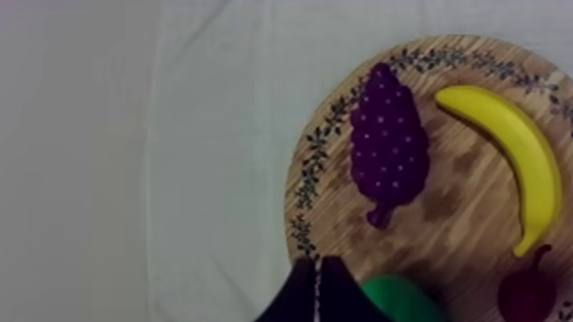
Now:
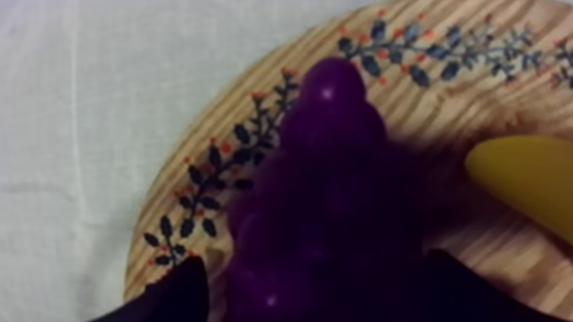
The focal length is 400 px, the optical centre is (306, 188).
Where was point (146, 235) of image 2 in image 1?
[307, 136]
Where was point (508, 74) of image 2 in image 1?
[453, 65]
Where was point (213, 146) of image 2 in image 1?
[341, 97]
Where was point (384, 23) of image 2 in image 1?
[407, 49]
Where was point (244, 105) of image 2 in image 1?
[355, 80]
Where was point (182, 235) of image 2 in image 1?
[325, 135]
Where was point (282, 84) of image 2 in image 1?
[369, 73]
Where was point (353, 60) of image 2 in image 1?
[395, 64]
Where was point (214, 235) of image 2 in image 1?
[339, 134]
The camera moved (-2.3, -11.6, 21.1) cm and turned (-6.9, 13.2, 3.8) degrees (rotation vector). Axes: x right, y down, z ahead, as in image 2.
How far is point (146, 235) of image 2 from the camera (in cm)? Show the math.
Match in image 1: (307, 136)
Lens distortion: too large to triangulate
Depth by eye ≈ 16.3 cm
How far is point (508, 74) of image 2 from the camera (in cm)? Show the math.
Match in image 1: (453, 65)
Lens distortion: too large to triangulate
Depth by eye ≈ 11.9 cm
